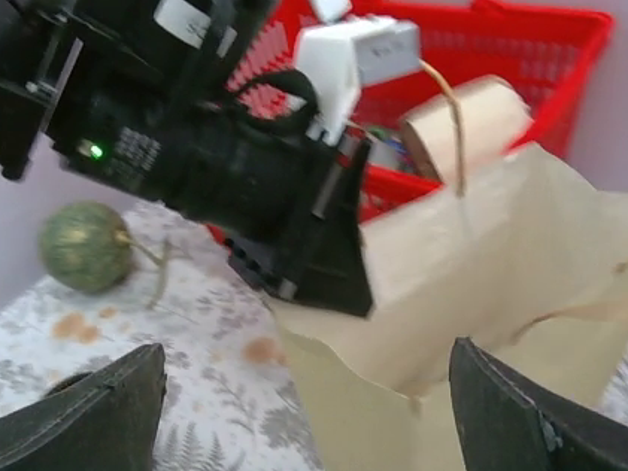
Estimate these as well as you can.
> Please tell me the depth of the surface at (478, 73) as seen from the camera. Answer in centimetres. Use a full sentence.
The surface at (478, 73) lies at roughly 71.8 centimetres from the camera.
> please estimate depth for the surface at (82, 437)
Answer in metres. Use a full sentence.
The surface at (82, 437) appears at a camera distance of 0.094 metres.
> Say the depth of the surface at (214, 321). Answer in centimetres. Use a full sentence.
The surface at (214, 321) lies at roughly 72.0 centimetres from the camera.
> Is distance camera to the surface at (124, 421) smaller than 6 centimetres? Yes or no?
No.
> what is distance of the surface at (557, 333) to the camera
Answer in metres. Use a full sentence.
From the viewpoint of this photo, the surface at (557, 333) is 0.330 metres away.
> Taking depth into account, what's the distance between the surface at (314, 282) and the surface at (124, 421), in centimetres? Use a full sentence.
The distance of the surface at (314, 282) from the surface at (124, 421) is about 22.7 centimetres.
